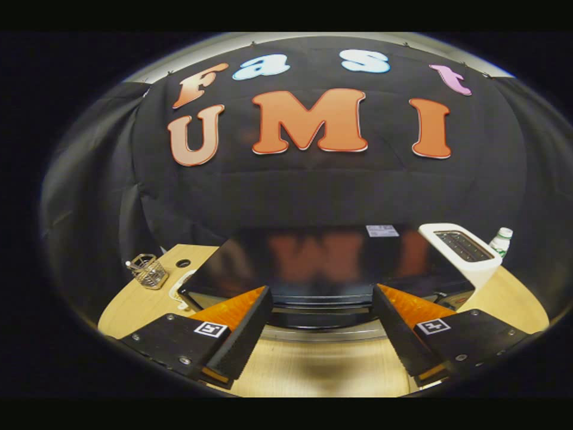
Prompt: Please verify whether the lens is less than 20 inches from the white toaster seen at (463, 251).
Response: yes

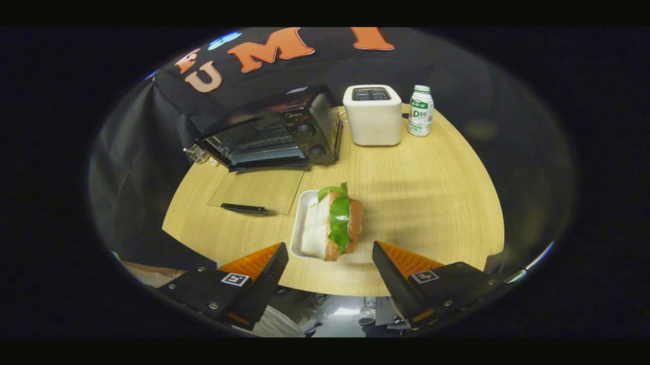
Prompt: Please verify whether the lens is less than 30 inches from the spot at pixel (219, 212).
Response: yes

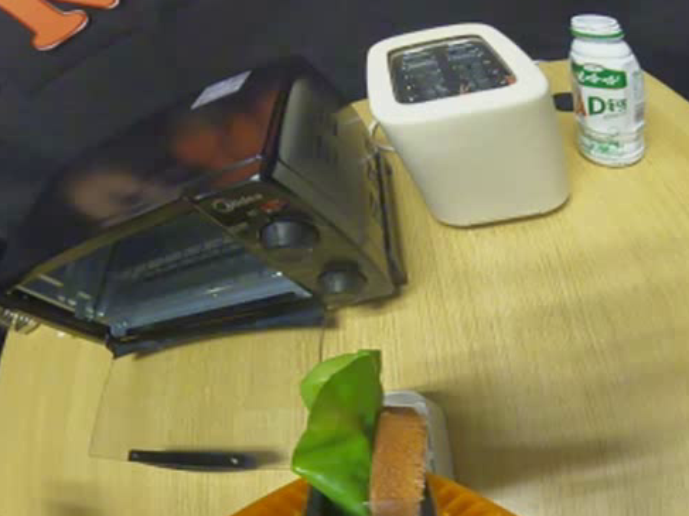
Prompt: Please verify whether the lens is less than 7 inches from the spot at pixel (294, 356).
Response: no

